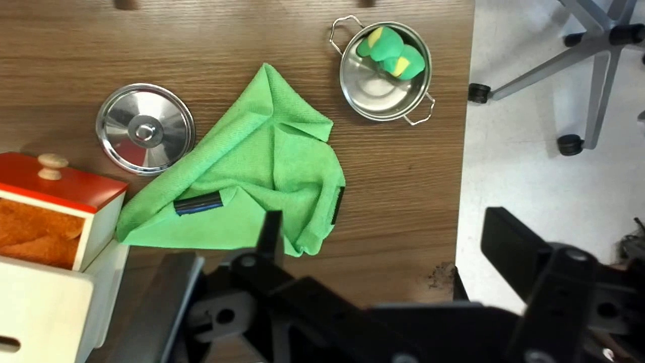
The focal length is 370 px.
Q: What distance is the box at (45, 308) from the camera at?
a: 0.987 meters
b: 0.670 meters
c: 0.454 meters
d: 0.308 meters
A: d
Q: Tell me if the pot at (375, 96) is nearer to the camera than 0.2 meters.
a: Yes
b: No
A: b
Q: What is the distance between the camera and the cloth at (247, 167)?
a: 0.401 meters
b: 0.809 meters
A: a
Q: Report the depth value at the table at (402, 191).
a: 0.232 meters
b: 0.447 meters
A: b
